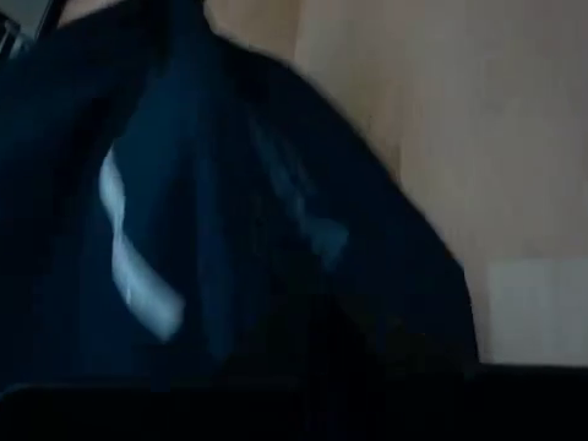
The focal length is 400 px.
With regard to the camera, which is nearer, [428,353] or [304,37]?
[428,353]

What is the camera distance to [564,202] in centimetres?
21.1

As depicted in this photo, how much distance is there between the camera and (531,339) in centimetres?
19.5

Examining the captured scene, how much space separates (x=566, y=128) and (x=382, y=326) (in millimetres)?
213

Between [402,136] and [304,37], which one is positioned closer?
[402,136]

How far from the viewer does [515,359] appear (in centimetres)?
19.5

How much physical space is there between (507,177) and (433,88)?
0.263 feet

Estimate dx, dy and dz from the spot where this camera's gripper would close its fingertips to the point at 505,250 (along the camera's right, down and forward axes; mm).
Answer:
(108, -4, 105)

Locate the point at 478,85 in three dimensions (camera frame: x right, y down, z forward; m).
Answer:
(0.116, -0.085, 0.256)

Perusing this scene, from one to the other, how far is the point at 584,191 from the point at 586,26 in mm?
105

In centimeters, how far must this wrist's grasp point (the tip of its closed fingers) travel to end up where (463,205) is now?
15.8

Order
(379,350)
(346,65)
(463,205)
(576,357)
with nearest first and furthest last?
(379,350) → (576,357) → (463,205) → (346,65)

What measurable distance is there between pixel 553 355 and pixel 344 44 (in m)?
0.252

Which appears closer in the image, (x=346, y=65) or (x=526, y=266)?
(x=526, y=266)

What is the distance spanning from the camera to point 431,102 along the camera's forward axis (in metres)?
0.266

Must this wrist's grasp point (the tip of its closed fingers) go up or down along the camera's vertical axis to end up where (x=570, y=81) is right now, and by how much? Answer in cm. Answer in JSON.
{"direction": "up", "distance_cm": 9.9}

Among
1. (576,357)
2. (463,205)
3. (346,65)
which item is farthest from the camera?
(346,65)

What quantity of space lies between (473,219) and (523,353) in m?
0.073

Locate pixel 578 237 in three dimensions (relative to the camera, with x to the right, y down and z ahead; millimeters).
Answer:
(140, 8, 203)

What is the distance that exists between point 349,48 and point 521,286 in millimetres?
211

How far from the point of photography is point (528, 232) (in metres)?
0.213

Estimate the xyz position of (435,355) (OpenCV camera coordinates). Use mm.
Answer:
(22, 21, 64)

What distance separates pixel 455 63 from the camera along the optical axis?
0.880 feet

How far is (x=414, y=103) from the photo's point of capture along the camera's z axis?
0.272 metres

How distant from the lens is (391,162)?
0.264 meters

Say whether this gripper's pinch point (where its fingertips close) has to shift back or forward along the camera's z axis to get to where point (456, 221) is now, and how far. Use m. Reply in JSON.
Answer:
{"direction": "forward", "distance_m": 0.122}

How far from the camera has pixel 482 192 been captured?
9.09 inches
